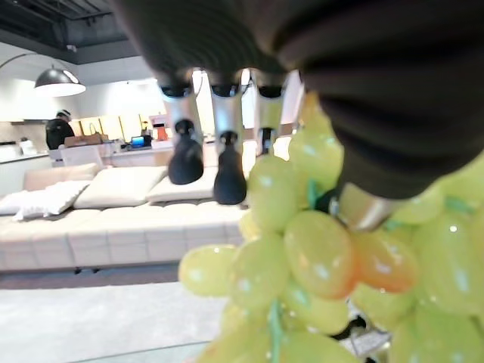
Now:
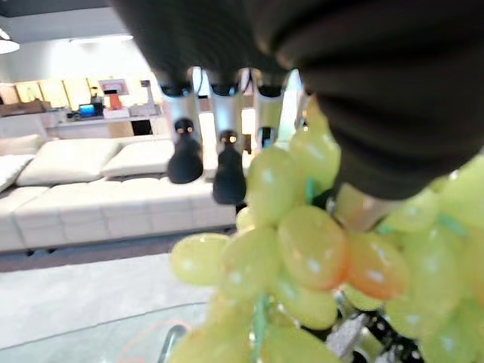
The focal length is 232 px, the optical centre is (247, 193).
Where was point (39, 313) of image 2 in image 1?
[79, 332]
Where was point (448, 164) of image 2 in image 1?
on the gripper
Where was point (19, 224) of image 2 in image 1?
[71, 243]
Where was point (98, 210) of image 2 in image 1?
[140, 233]
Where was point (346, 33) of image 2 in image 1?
on the gripper
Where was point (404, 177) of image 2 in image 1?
on the gripper
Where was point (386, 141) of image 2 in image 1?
on the gripper
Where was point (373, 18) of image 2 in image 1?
on the gripper
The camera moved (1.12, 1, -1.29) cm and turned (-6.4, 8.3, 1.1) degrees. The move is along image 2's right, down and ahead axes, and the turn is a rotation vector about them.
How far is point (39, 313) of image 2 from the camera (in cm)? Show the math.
In image 1: (79, 332)
Lens distortion: small
Corrected for the turn = (79, 332) rotated by (6.4, -8.3, -1.1) degrees = (38, 317)
Disparity in y = 317 − 313 = 4 px, too small to triangulate
Depth by eye ≈ 112.7 cm
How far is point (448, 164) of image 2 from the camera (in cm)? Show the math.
In image 1: it moves with the camera, so can't triangulate
Depth by eye ≈ 5.5 cm
